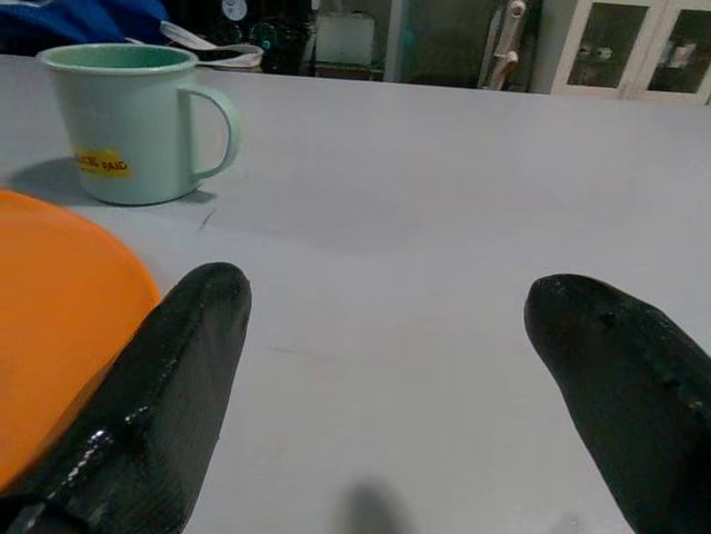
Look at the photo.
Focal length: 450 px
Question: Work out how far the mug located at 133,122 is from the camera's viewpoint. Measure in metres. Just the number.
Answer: 0.246

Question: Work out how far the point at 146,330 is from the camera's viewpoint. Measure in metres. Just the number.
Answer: 0.071

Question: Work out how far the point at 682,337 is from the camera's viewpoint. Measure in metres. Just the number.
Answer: 0.070

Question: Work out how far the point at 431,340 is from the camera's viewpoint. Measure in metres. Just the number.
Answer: 0.192

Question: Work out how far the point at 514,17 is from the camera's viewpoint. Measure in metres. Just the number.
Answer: 0.815

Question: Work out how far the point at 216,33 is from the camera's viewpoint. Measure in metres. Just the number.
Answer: 0.890

